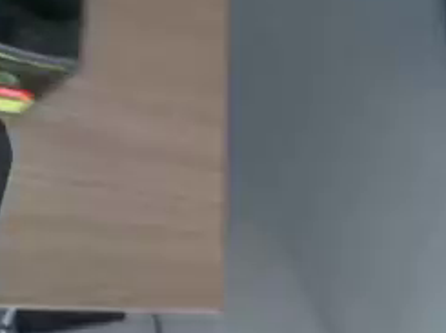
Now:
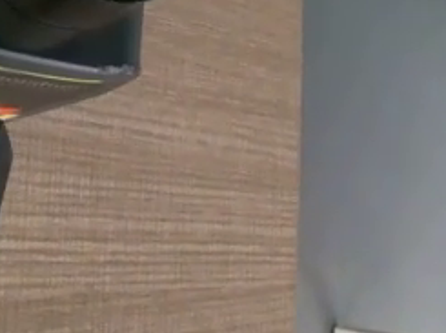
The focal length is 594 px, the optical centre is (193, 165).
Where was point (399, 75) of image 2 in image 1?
[407, 136]
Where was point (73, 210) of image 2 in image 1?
[80, 180]
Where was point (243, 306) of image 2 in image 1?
[192, 252]
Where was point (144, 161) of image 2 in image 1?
[124, 155]
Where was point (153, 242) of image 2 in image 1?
[130, 204]
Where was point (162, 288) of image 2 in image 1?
[136, 233]
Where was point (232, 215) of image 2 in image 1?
[184, 193]
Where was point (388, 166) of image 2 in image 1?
[401, 220]
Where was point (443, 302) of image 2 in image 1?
out of view
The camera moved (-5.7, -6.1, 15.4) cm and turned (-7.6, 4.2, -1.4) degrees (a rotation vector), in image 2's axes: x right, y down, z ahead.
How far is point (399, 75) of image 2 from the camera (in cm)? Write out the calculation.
Same point in image 1: (407, 136)
Lens distortion: small
Corrected for the turn = (407, 136) rotated by (7.6, -4.2, 1.4) degrees = (363, 62)
Shift in x = 363 − 399 = -36 px
Pixels from centre = 363 − 193 = 170 px
Depth = (focal length × move right − pixels from centre × move ahead) / shift = (594 × (-5.7) − 170 × 15.4) / (-36) = (-3385.8 − 2618) / (-36) = -6003.8 / (-36) = 166.8 cm
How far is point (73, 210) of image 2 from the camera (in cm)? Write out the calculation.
Same point in image 1: (80, 180)
Lens distortion: small
Corrected for the turn = (80, 180) rotated by (7.6, -4.2, 1.4) degrees = (34, 97)
Shift in y = 97 − 210 = -113 px
Pixels from centre = 97 − 165 = -68 px
Depth = (focal length × move down − pixels from centre × move ahead) / shift = (594 × (-6.1) − (-68) × 15.4) / (-113) = (-3623.4 − (-1047.2)) / (-113) = -2576.2 / (-113) = 22.8 cm
